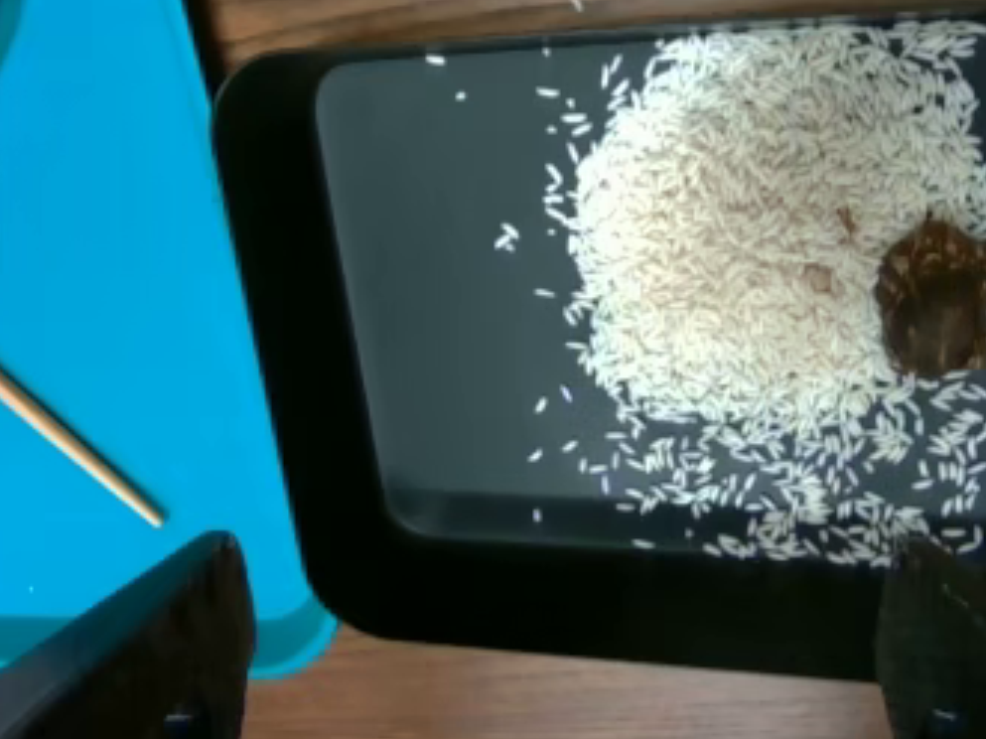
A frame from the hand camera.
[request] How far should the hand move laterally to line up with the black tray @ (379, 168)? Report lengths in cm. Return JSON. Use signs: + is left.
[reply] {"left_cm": 5.6}
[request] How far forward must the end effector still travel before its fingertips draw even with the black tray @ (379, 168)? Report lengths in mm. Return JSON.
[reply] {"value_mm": 203}
